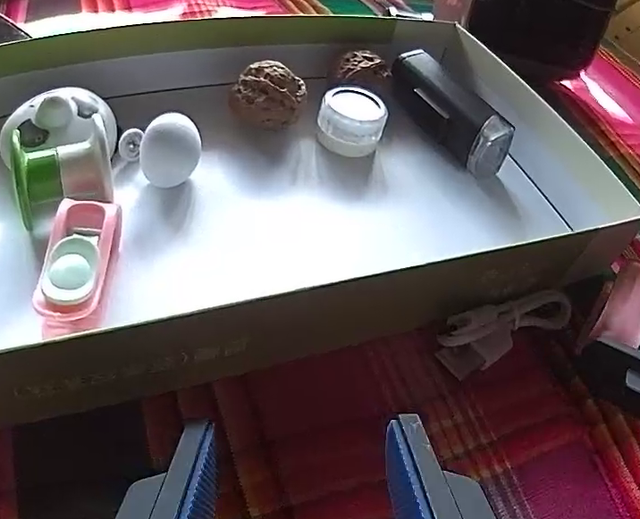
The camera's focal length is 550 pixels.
The spot at x=265, y=163 has a depth from the camera of 20.9 cm.
The spot at x=510, y=15 has a depth from the camera of 28.5 cm.
The spot at x=278, y=246 has a depth from the camera of 18.2 cm.
The spot at x=137, y=196 has a depth from the camera of 18.4 cm.
The spot at x=540, y=272 has a depth from the camera of 17.4 cm.
The spot at x=638, y=322 has a depth from the camera of 16.3 cm.
In camera coordinates, the spot at x=134, y=43 has a depth of 20.4 cm.
